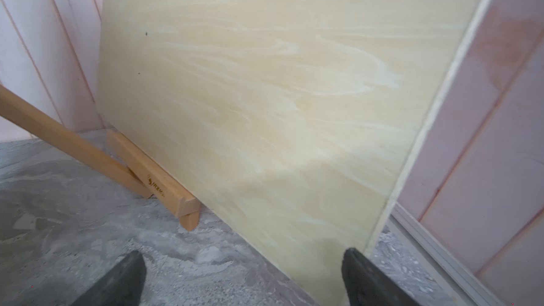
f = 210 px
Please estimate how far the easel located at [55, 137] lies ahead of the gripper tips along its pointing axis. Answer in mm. About 117 mm
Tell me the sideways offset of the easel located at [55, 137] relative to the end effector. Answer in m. 0.185 m to the left
